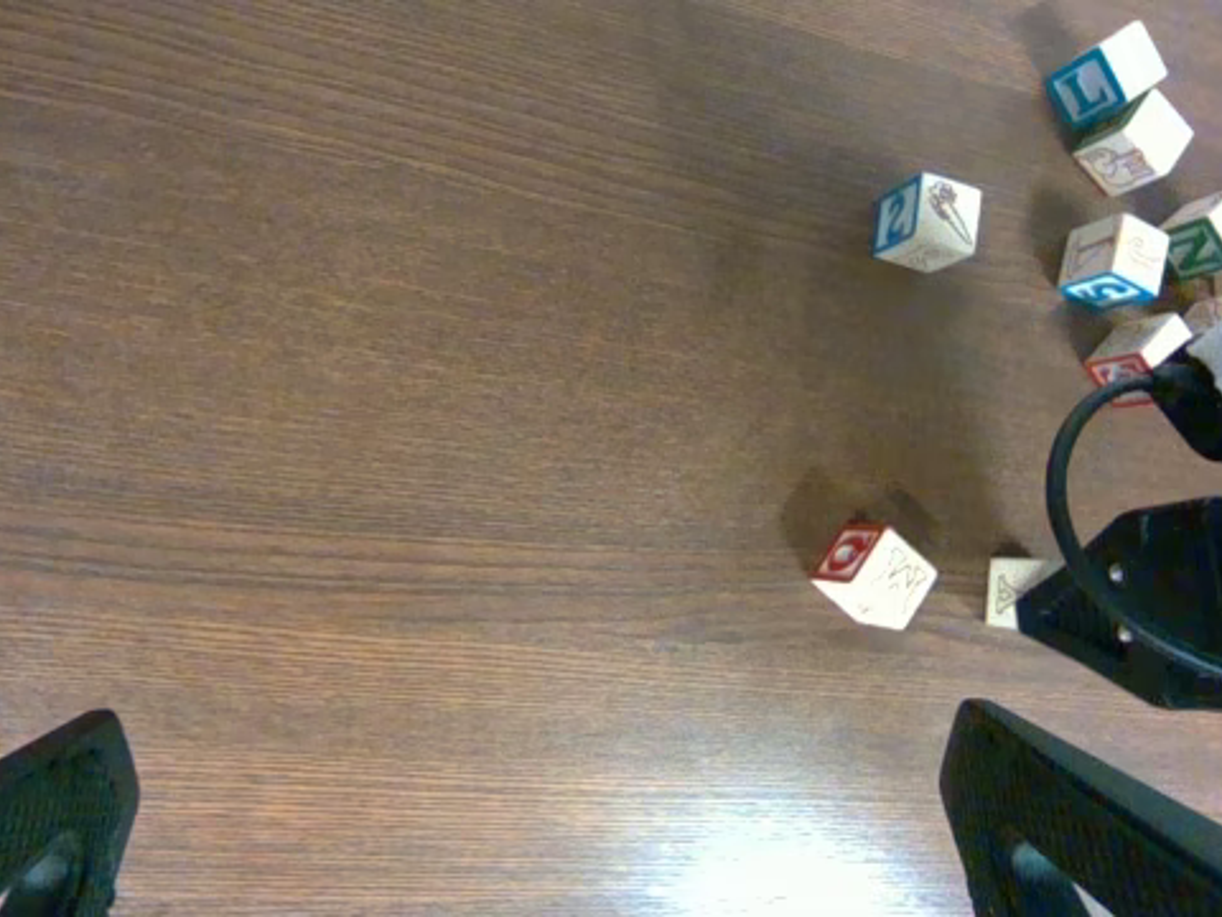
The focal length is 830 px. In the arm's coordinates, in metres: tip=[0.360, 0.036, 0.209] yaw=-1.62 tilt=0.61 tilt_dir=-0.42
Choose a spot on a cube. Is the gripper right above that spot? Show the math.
Cube: pixel (925, 240)
Going straight down, the gripper lands at: (396, 610)
Gap right in the image ≈ 0.215 m
Gap up in the image ≈ 0.154 m
Image right, in the arm's axes = (cos(yaw), sin(yaw)) = (cos(-1.62), sin(-1.62)) = (-0.049, -0.999)
Image up, in the arm's axes = (-sin(yaw), cos(yaw)) = (0.999, -0.049)
Move = gap right · image right + gap up · image up = 0.215 · (-0.049, -0.999) + 0.154 · (0.999, -0.049) = (0.143, -0.222) m
New position = tip + move = (0.360, 0.036) + (0.143, -0.222) = (0.503, -0.186) m
Distance to move = √(0.143² + (-0.222)²) = 0.264 m
Lined up (within 0.02 m)? 0.264 ≥ 0.02, so no
